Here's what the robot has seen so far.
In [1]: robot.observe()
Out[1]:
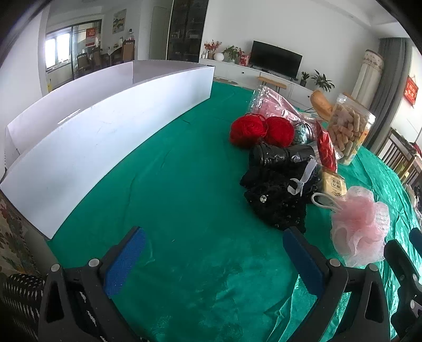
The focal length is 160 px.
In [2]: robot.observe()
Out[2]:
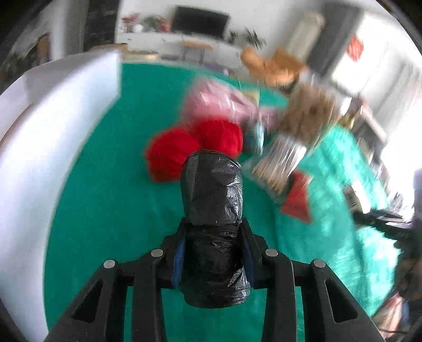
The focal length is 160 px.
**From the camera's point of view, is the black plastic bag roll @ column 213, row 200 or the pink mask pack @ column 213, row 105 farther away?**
The pink mask pack.

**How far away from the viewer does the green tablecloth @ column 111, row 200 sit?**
14.8 cm.

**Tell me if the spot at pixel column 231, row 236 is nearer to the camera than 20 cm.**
Yes.

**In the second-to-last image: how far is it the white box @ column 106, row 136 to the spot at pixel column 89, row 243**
13.8 cm.

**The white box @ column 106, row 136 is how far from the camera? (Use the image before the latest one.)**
17.8 cm.

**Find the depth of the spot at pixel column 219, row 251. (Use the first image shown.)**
16.0 cm.

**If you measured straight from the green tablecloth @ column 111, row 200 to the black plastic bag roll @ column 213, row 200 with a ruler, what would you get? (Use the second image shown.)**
11.7 cm.

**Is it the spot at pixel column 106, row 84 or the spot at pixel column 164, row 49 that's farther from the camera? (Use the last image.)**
The spot at pixel column 164, row 49.

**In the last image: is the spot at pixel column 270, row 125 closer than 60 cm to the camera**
Yes.

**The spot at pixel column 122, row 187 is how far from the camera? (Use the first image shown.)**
19.7 cm.

